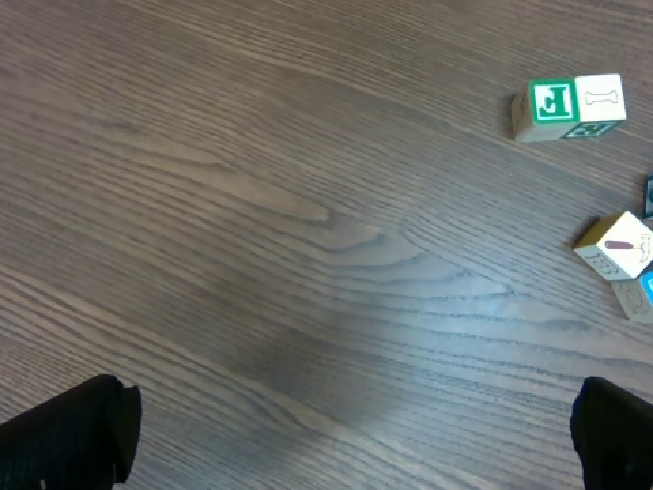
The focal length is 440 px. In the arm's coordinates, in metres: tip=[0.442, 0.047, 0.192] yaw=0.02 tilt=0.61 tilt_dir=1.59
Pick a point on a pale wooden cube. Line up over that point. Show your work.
Pale wooden cube: pixel (619, 245)
Going straight down, the gripper lands at: (335, 345)
Error right in the picture ≈ 0.171 m
Error up in the picture ≈ 0.063 m
Picture right, in the arm's axes = (cos(yaw), sin(yaw)) = (cos(0.02), sin(0.02)) = (1.000, 0.020)
Picture up, in the arm's axes = (-sin(yaw), cos(yaw)) = (-0.020, 1.000)
Move = error right × picture right + error up × picture up = 0.171 × (1.000, 0.020) + 0.063 × (-0.020, 1.000) = (0.170, 0.066) m
Goal = tip + move = (0.442, 0.047) + (0.170, 0.066) = (0.612, 0.113) m
Distance to move = √(0.170² + 0.066²) = 0.182 m
Lined up before the move (within 0.02 m)? 0.182 ≥ 0.02, so no
